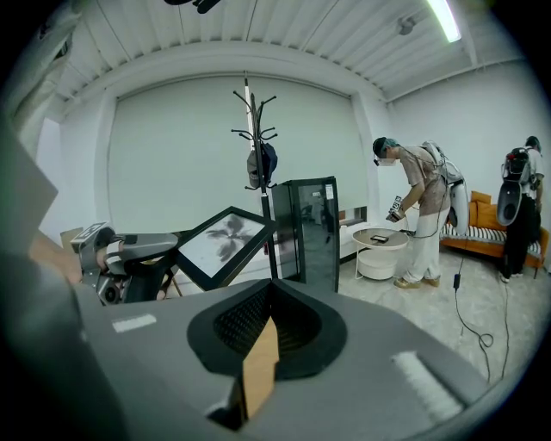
From the camera's viewpoint, is the spot at pixel <287, 186> closer in than the spot at pixel <187, 225>? True or false? -> true
For this image, determine the depth of the spot at pixel <273, 169>. I need it in cm. Reply in plain English. -> 82.7 centimeters from the camera.
Work out whether the spot at pixel <368, 293> or the spot at pixel <340, 268> is the more distant one. Reply in plain English. -> The farther one is the spot at pixel <340, 268>.
Can you tell how far the spot at pixel <267, 111> is from the camera, in cm? Reply in plain English. -> The camera is 125.5 centimeters from the spot at pixel <267, 111>.
How far is the spot at pixel <187, 225> away from the spot at pixel <287, 186>, in cm? Reply in plain English. -> approx 105.1 centimeters
